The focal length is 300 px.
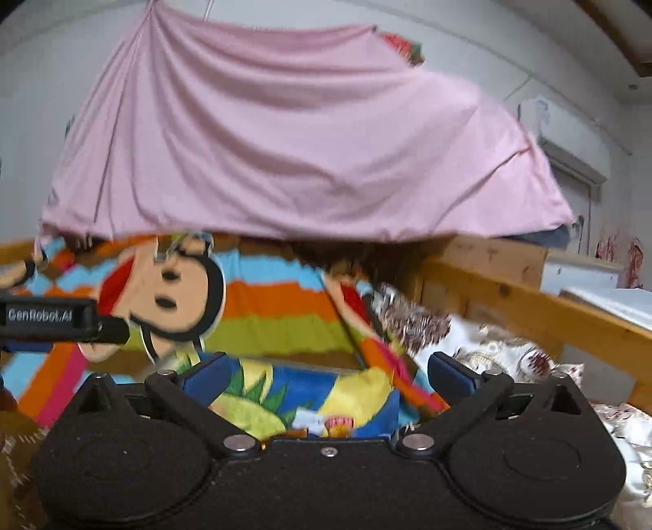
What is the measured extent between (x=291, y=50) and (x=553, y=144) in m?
1.257

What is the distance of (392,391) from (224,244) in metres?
0.493

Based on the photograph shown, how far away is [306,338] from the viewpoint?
0.517 meters

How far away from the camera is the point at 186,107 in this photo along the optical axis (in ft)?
2.388

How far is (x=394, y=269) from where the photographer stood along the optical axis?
2.893ft

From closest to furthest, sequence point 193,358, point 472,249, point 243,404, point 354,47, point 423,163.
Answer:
1. point 243,404
2. point 193,358
3. point 472,249
4. point 423,163
5. point 354,47

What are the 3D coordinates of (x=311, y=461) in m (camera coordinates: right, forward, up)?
(-0.004, 0.051, -0.035)

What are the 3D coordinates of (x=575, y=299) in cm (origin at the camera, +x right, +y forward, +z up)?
(35.8, 33.7, -2.8)

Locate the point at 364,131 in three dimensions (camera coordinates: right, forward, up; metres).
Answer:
(0.082, 0.671, 0.361)

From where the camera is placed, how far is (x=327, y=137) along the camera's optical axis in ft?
2.239

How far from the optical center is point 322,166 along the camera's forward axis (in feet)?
2.204

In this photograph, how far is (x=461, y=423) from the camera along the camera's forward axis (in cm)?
6.1

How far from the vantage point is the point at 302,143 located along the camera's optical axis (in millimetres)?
687

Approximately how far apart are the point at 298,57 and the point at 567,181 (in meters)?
1.577

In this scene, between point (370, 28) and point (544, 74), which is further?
point (544, 74)

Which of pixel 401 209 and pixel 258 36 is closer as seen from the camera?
pixel 401 209

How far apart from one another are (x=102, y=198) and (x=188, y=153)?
31.6 cm

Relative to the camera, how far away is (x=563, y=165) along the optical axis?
1214mm

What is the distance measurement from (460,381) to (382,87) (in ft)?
2.559

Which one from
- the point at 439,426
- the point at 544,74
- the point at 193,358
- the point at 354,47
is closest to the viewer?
the point at 439,426

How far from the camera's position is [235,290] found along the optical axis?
0.583 m

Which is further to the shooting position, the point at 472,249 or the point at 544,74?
the point at 544,74

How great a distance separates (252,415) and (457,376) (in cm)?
34.1
